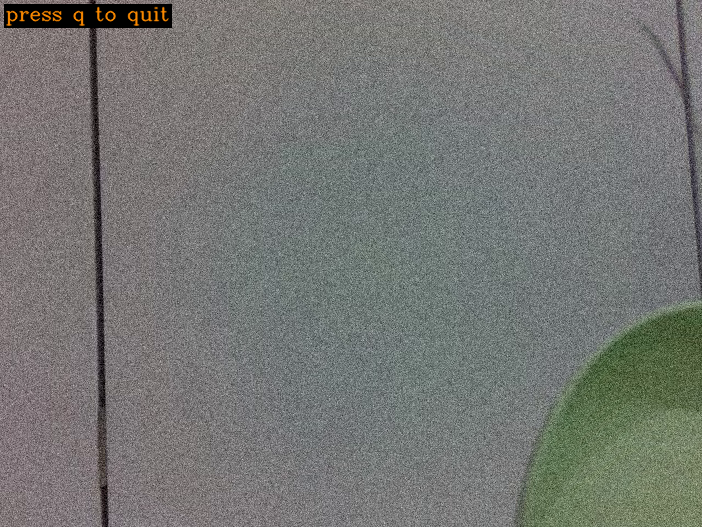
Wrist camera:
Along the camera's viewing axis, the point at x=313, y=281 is 42.9 cm out.
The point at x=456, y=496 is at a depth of 43.8 cm.
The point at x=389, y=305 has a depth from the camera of 43.8 cm.
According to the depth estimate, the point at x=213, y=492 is 40.9 cm from the camera.
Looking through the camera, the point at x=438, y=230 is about 44.8 cm away.
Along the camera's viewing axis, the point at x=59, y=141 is 40.7 cm out.
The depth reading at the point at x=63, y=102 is 41.0 cm.
